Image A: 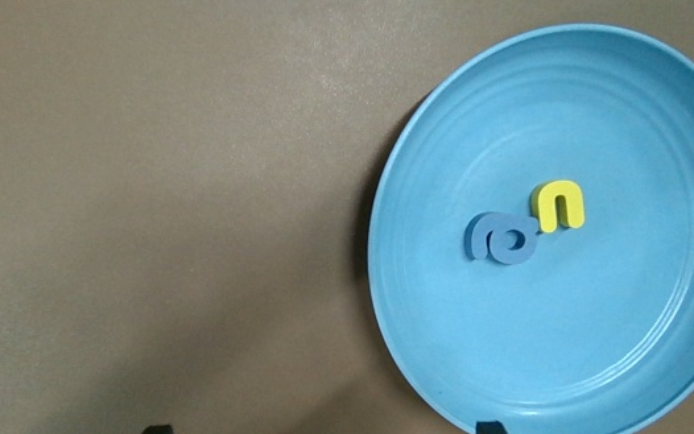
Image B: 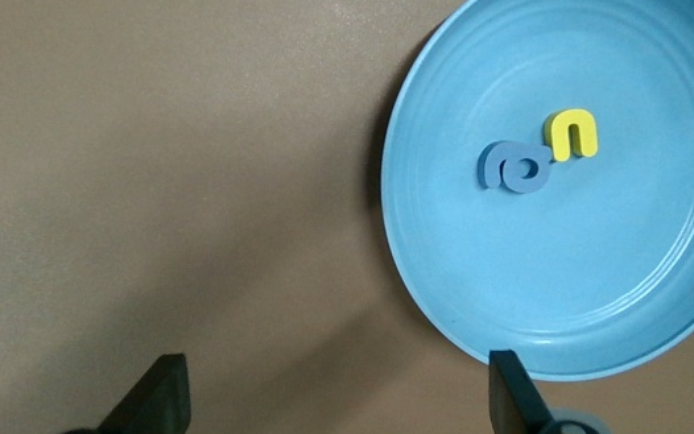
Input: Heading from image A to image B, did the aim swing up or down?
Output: down
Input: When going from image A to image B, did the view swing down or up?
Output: down
